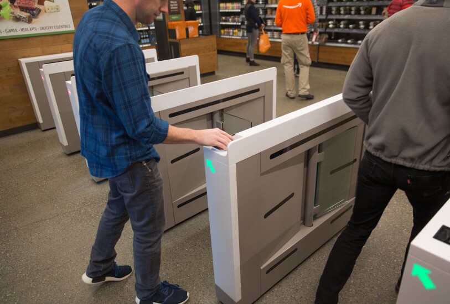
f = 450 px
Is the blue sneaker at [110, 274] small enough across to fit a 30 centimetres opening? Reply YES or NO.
YES

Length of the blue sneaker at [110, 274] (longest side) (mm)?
325 millimetres

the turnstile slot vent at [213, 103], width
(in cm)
2.5 centimetres

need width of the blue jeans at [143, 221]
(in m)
0.349 metres

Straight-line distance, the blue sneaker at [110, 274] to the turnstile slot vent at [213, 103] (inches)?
53.9 inches

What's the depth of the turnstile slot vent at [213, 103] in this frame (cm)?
328.3 centimetres

